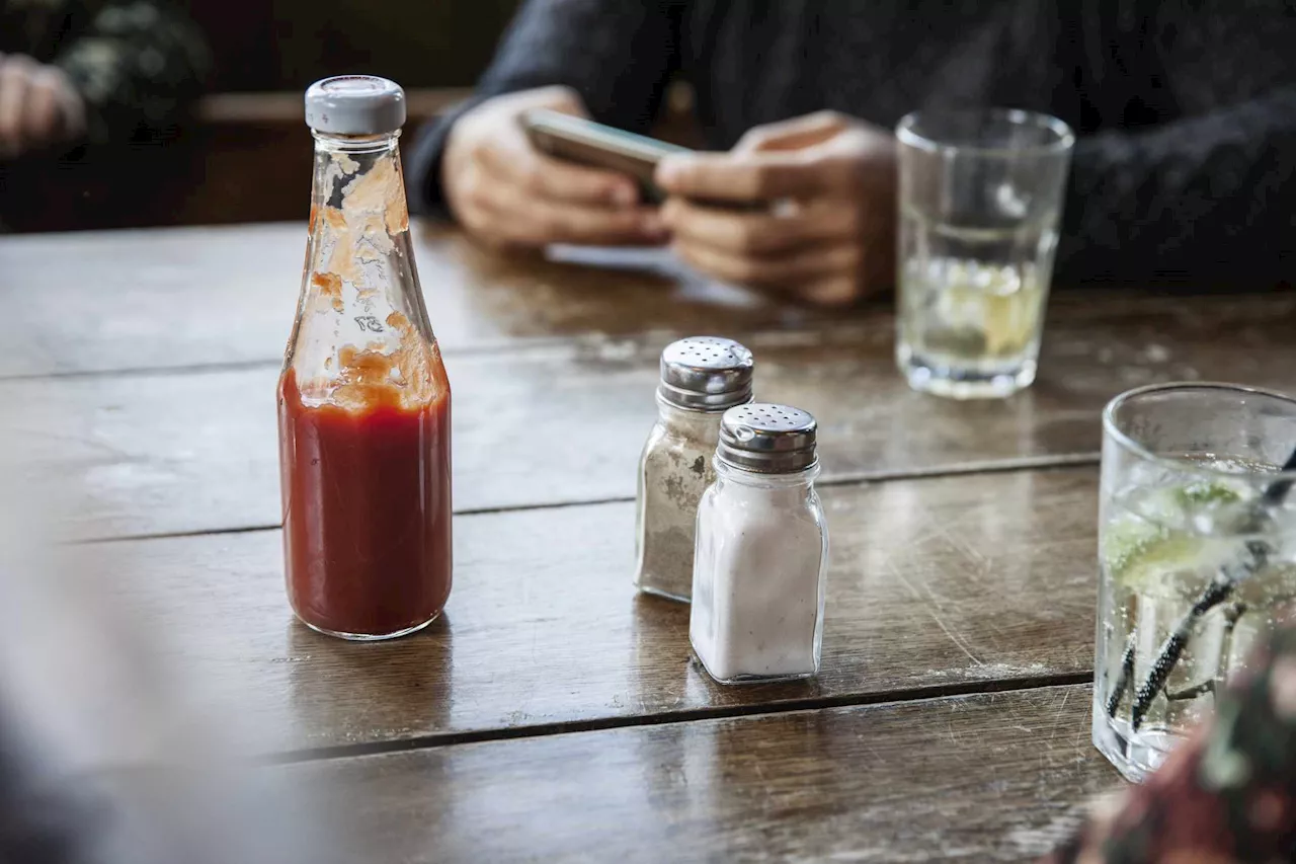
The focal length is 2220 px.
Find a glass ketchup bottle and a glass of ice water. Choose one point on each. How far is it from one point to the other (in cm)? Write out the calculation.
Glass ketchup bottle: at (365, 387), depth ≈ 77.7 cm
Glass of ice water: at (976, 246), depth ≈ 108.4 cm
Gap in the image plane ≈ 27.0 cm
Depth gap = 108.4 - 77.7 = 30.7 cm
Straight-line distance = √(gap in the image plane² + depth gap²) = √(27.0² + 30.7²) = 40.9 cm
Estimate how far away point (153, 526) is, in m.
0.89
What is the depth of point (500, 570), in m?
0.86
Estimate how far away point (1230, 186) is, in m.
1.23
